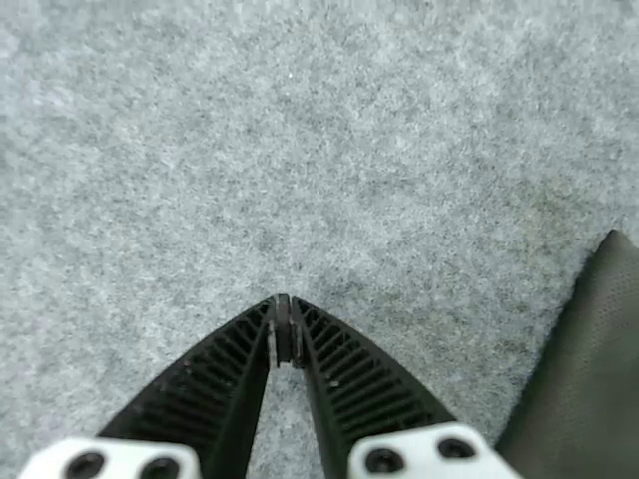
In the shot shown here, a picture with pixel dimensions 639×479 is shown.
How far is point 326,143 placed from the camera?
0.144m

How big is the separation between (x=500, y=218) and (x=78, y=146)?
13.4cm

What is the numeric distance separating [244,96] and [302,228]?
0.045 metres

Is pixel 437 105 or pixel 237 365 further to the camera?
pixel 437 105

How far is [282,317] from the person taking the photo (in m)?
0.126

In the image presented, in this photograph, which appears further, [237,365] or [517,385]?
[517,385]

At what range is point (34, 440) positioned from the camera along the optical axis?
0.454 ft

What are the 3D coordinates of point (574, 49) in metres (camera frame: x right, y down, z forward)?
(0.087, -0.061, 0.149)

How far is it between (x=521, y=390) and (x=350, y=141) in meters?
0.098

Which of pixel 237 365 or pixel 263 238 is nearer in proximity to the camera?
pixel 237 365

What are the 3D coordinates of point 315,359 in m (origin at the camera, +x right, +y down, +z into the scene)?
(0.001, 0.028, 0.100)

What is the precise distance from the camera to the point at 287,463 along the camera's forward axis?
0.142 m

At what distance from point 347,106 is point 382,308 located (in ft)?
0.215

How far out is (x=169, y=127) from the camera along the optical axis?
0.141 metres

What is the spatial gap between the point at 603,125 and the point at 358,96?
0.082m

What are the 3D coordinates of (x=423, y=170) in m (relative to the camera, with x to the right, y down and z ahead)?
(0.037, -0.021, 0.146)

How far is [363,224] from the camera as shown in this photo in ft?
0.476

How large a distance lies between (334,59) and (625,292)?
0.117 metres

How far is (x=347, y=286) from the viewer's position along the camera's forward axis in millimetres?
145

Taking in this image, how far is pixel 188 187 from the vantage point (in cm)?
14.2

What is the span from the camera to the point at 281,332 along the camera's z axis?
12.3cm
